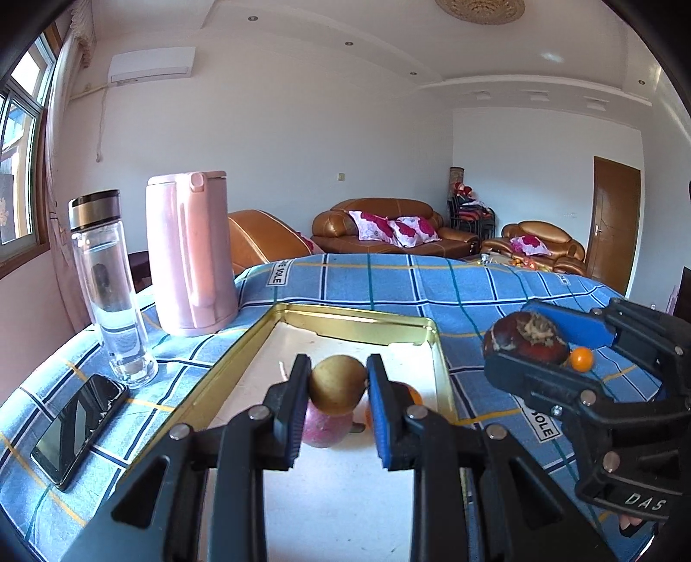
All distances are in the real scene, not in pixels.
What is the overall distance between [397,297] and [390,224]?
2392 millimetres

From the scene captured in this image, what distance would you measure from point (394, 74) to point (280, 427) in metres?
4.19

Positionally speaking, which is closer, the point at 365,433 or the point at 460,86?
the point at 365,433

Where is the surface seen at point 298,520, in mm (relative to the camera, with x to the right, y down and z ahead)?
(-26, 145, 123)

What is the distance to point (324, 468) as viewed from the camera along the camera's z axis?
0.17m

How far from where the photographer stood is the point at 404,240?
2588 millimetres

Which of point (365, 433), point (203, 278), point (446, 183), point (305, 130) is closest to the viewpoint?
point (365, 433)

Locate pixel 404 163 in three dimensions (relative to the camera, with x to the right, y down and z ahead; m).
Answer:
(0.938, -1.874, 3.325)

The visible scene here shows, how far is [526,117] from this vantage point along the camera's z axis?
2.67m

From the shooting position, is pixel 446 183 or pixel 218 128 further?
pixel 446 183

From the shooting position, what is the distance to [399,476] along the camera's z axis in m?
0.16

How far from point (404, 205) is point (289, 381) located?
3.44 meters

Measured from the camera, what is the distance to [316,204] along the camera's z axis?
2754 millimetres

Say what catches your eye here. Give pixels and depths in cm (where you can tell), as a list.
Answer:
- small orange (580, 359)
- reddish-purple fruit (321, 427): 16.3 cm
- pink kettle (189, 255): 26.0 cm
- gold tray (354, 317): 31.4 cm
- clear water bottle (110, 285)
- small brown round fruit (337, 382): 10.2 cm

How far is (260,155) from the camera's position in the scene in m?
2.21

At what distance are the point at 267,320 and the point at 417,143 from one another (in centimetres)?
404.7

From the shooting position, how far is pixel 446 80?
2.71 metres

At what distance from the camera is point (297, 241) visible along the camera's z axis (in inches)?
51.64
